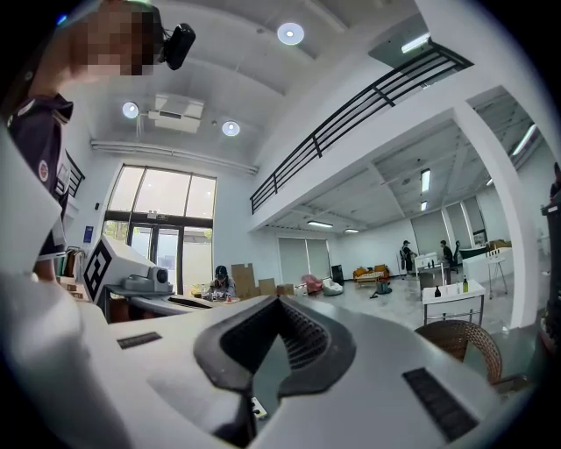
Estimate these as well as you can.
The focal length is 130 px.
Q: Camera distance of the spot at <299, 138>? A rough figure will do.
A: About 2.8 metres.
Q: For the spot at <185, 139> and the spot at <356, 192>, which is farther from the camera?
A: The spot at <185, 139>.
Q: How far back from the lens is the spot at <353, 228>? A rough figure will do.
A: About 5.4 metres.
Q: which one closer to camera, the spot at <228, 158> or the spot at <354, 233>?
A: The spot at <228, 158>.
Q: How far back from the lens is the spot at <264, 181>? A rough figure will do.
A: About 3.7 metres.
